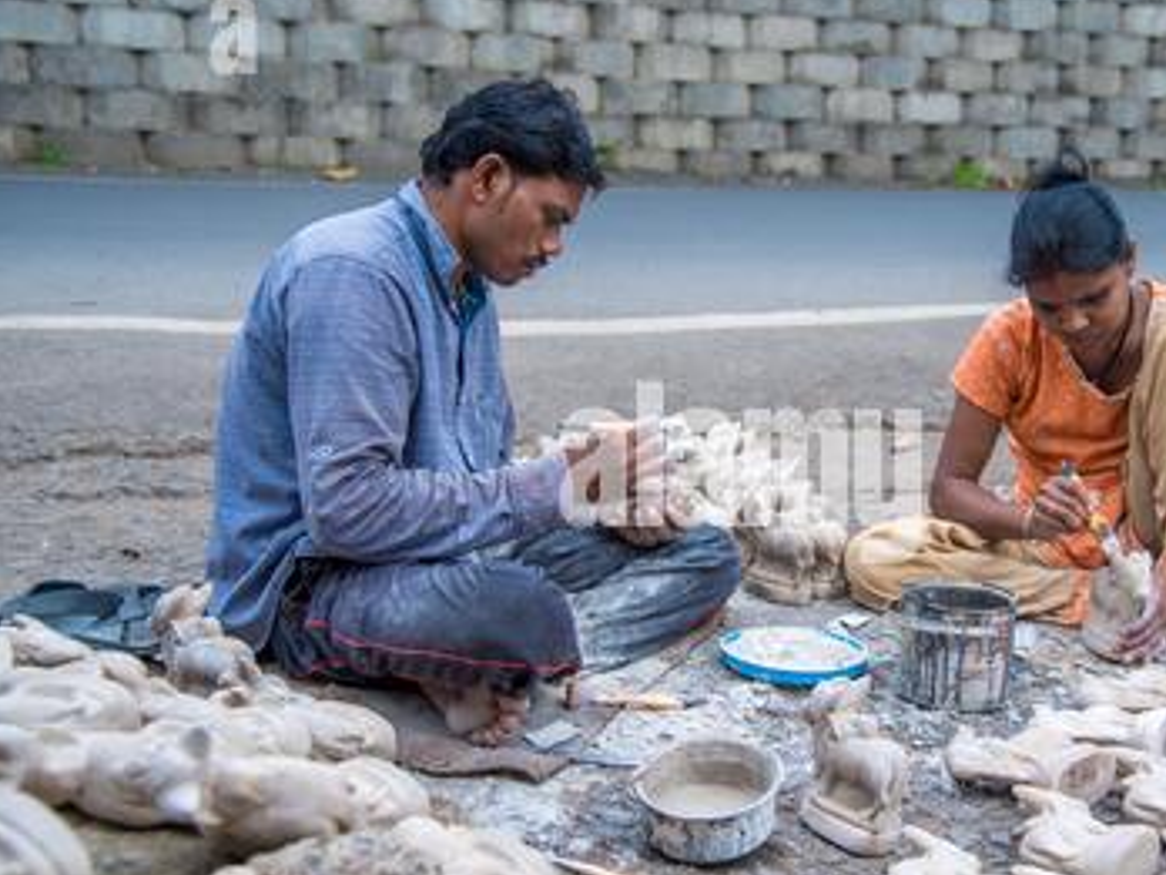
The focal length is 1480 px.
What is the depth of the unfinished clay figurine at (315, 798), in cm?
190.8
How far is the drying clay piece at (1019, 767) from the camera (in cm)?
272.1
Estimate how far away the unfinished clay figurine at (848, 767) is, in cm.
255.7
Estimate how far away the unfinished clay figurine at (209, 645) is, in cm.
263.9
